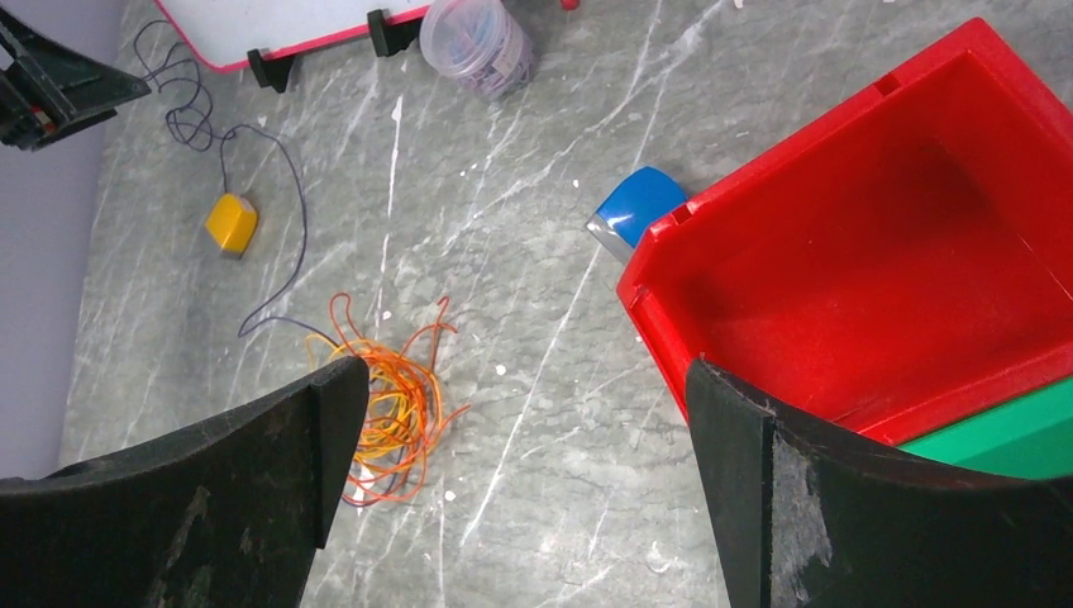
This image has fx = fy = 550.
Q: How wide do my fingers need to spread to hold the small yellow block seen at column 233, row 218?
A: It's about 46 millimetres across.
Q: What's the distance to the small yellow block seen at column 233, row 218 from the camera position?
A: Depth: 496 millimetres.
